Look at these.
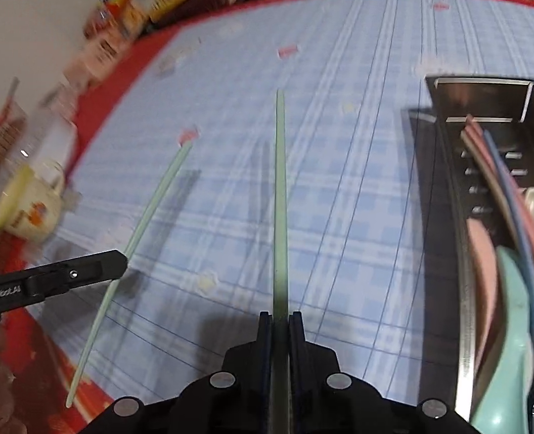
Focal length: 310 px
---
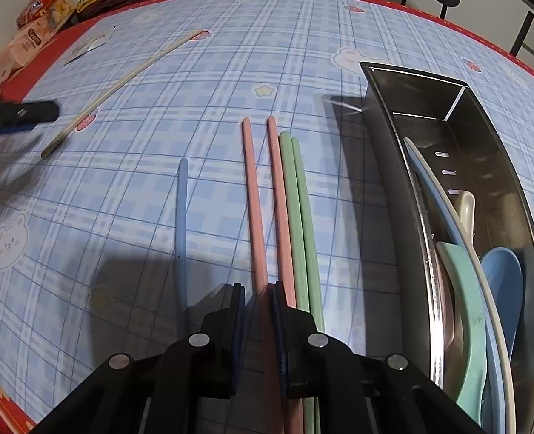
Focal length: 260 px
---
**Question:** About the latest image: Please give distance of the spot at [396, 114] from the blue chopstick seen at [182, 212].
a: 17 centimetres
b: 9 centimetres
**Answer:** a

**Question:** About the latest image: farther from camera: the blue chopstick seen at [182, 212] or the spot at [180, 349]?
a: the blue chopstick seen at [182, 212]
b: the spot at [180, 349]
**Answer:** a

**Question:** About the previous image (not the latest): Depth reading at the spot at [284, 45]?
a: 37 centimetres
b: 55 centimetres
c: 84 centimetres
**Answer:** a

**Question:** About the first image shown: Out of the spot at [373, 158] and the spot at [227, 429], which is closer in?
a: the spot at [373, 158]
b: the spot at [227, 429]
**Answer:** b

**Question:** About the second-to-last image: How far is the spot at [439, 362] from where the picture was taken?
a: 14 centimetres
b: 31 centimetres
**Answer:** a

